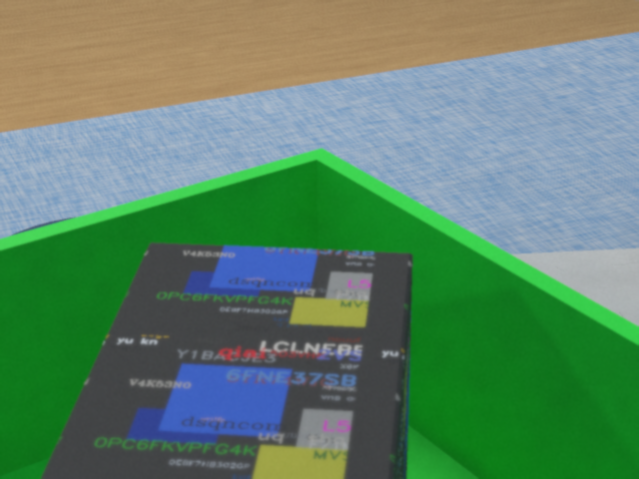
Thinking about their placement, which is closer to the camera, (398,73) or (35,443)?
(35,443)

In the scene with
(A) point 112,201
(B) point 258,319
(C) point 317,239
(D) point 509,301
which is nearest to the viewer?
(B) point 258,319

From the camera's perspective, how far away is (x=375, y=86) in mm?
696

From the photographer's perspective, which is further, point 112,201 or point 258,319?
point 112,201

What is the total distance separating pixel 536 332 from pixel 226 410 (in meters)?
0.118

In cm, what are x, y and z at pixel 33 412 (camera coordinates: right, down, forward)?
(-8.3, 5.0, 39.7)

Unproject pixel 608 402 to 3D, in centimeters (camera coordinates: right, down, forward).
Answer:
(7.2, 4.1, 33.9)

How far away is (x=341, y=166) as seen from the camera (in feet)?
1.372

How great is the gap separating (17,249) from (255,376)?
123mm

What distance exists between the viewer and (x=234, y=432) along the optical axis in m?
0.258

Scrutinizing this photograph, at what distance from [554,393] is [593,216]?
0.217 m

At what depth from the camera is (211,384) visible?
27.3cm

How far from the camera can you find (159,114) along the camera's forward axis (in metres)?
0.664

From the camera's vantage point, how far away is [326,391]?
270mm

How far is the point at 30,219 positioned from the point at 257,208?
177 millimetres

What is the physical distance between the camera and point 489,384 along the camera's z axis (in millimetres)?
379

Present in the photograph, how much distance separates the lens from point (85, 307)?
0.393 meters

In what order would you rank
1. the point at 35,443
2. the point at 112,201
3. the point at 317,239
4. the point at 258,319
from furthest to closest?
the point at 112,201, the point at 317,239, the point at 35,443, the point at 258,319

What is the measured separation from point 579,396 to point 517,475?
0.139ft

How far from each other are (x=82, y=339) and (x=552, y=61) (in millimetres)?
403

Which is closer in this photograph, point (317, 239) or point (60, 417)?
point (60, 417)

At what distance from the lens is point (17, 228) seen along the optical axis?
0.555 metres

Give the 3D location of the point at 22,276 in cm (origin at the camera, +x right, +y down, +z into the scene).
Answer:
(-8.2, 1.0, 37.7)
